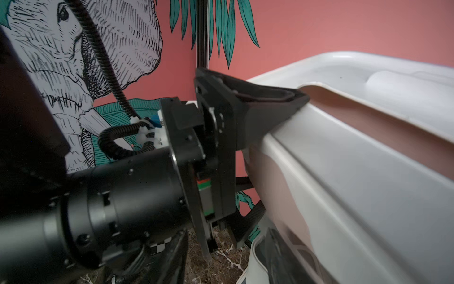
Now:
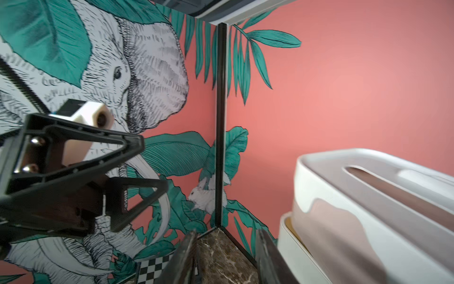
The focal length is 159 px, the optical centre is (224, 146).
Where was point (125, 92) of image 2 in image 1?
[78, 41]
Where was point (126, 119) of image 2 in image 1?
[83, 77]
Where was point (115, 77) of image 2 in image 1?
[60, 18]
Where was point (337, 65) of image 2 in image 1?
[333, 14]
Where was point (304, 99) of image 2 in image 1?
[293, 59]
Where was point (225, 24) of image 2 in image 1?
out of view
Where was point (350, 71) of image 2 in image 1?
[347, 21]
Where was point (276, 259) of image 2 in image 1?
on the gripper
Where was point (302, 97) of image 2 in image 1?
[292, 56]
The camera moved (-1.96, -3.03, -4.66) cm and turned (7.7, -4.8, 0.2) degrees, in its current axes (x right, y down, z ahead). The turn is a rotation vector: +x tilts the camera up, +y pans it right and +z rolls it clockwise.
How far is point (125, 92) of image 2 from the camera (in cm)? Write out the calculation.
In image 1: (78, 41)
Lens distortion: small, but non-square pixels can throw off triangulation
Estimated depth: about 52.0 cm
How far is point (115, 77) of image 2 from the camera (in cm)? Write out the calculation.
In image 1: (60, 18)
Lens distortion: small, but non-square pixels can throw off triangulation
Estimated depth: about 49.3 cm
